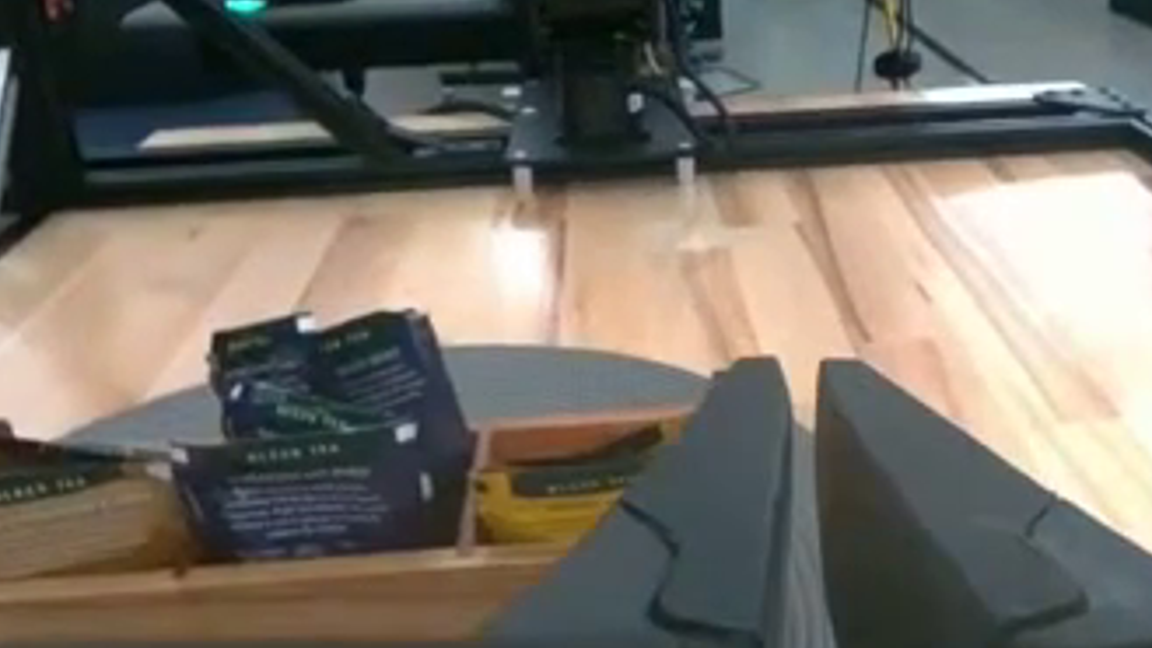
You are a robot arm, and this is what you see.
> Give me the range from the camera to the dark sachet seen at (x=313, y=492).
The scene depth at the dark sachet seen at (x=313, y=492) is 31 centimeters.
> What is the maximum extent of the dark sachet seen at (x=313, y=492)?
The real-world length of the dark sachet seen at (x=313, y=492) comes to approximately 7 centimeters.
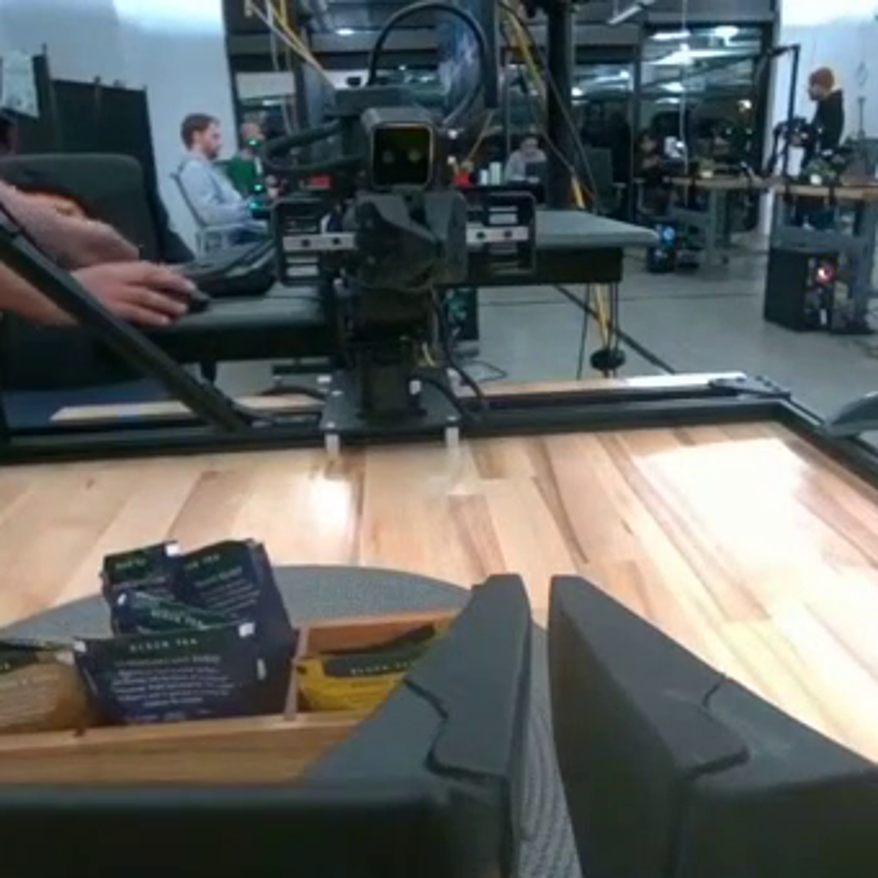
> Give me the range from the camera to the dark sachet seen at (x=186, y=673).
The scene depth at the dark sachet seen at (x=186, y=673) is 31 centimeters.
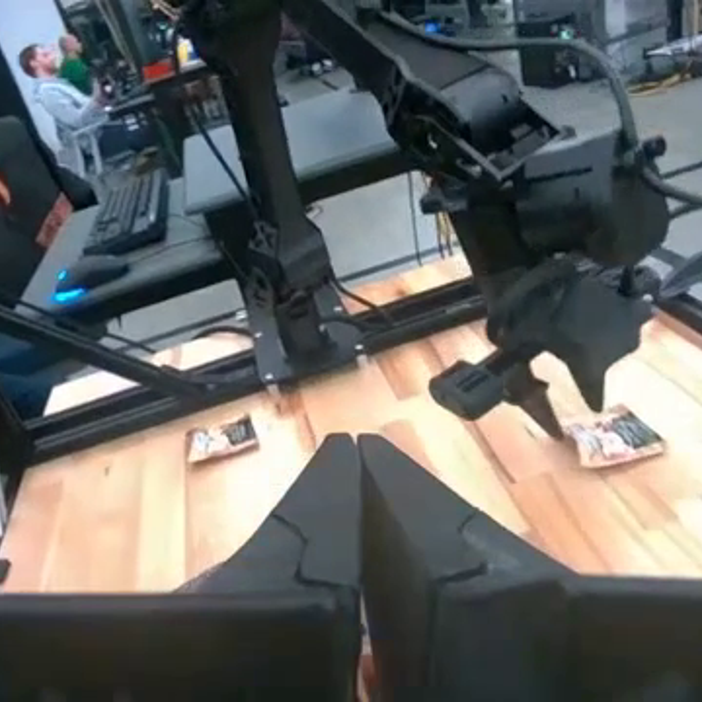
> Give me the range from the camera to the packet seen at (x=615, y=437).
The scene depth at the packet seen at (x=615, y=437) is 52 centimeters.
